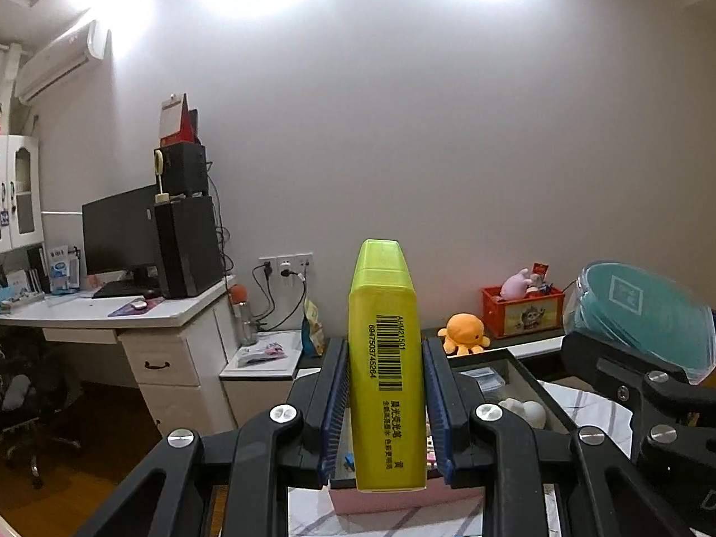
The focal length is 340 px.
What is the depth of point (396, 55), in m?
1.30
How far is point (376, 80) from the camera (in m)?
1.31
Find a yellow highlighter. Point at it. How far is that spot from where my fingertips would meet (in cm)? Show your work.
Where the fingertips would meet: at (380, 347), depth ≈ 13.1 cm
Yellow highlighter: at (385, 333), depth ≈ 11.1 cm
Forward = object depth − fingertip depth = 11.1 − 13.1 = -2.0 cm
Right of the fingertips ≈ 0.1 cm
Down from the fingertips ≈ -1.0 cm
Distance = √(forward² + right² + down²) = √((-2.0)² + 0.1² + (-1.0)²) = 2.2 cm
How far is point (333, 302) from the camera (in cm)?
147.4
